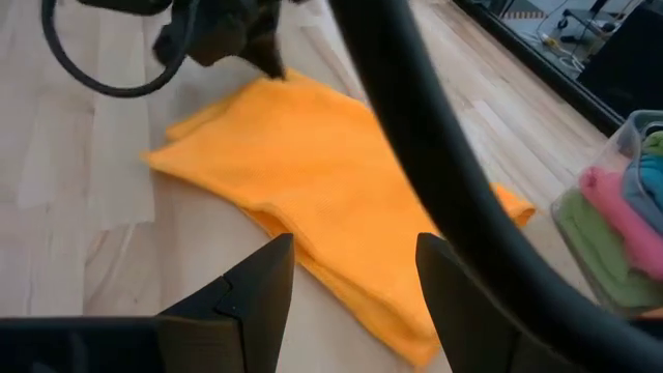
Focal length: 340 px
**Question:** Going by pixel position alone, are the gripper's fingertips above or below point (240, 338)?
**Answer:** above

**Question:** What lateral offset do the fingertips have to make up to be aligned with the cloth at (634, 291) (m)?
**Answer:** 0.221 meters right

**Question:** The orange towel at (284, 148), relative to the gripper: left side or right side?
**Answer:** left

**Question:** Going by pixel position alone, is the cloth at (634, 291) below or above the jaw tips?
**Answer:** below

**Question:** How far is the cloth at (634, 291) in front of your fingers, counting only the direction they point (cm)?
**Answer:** 11.6 centimeters

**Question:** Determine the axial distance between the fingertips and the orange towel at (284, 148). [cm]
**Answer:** 21.7 centimeters

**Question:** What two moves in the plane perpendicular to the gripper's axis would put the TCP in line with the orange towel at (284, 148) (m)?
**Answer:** 0.055 meters left and 0.021 meters down

